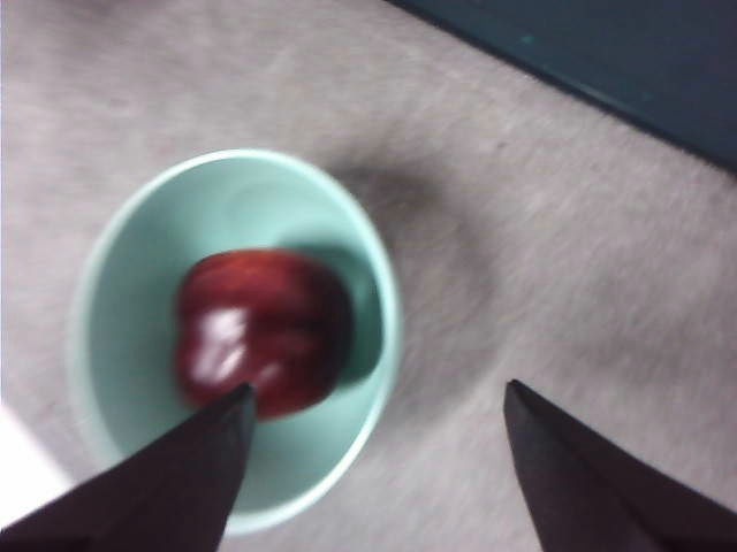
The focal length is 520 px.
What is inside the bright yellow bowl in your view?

The bowl is pale blue-green, not yellow; it holds a dark red, fruit-like object.

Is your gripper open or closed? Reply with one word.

Open

Which is the closer of the two, the plum seen at 263,329 or the spot at 67,101?

plum seen at 263,329

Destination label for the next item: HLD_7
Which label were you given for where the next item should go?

HLD_7

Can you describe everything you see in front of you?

A pale blue-green bowl holding a shiny, dark red, fruit-like object sits on a mottled grey surface. My two dark gripper fingers reach in from the bottom, with one overlapping the bowl. A dark, straight-edged object is at the top right, and something bright white is at the lower left.

Estimate the distance between the camera and the spot at 98,458. Use millimetres. Number only.

247

